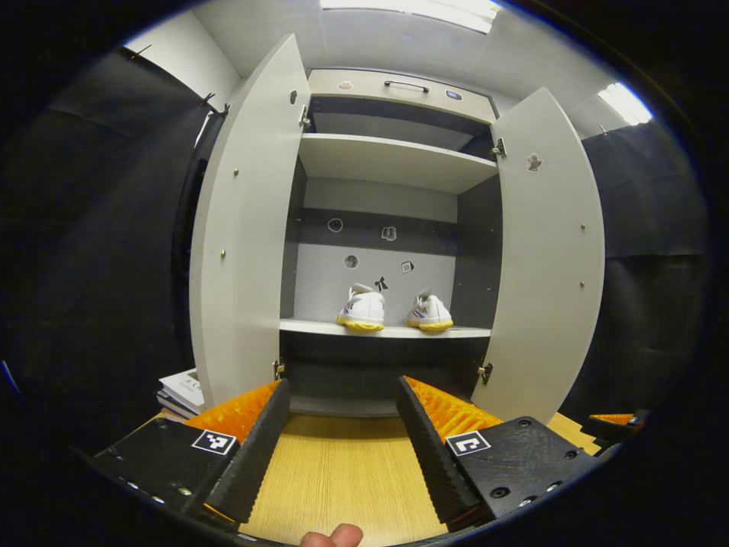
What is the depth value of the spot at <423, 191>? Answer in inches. about 25.9 inches
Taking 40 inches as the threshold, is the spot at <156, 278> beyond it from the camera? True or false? false
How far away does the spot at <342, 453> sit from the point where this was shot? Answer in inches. about 15.3 inches
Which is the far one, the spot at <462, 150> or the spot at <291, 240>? the spot at <462, 150>
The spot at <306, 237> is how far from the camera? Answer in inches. about 25.3 inches
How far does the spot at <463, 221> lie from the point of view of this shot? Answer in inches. about 24.9 inches
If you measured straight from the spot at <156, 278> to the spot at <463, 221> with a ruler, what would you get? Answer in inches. about 39.2 inches
